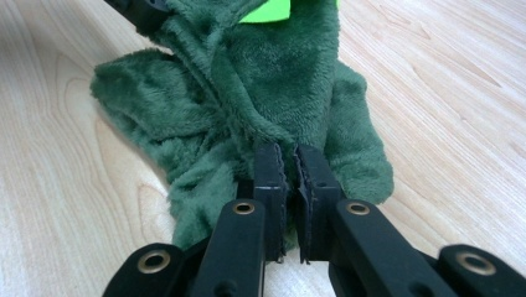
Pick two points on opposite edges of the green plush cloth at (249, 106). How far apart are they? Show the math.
Physical size ~ 12.8 cm
Edges: (128, 135), (363, 80)
Size in the image = sqrt((363 - 128)**2 + (135 - 80)**2) = 241 px
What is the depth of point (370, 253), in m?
0.05
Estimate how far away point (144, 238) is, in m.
0.14
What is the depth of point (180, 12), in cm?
13.6
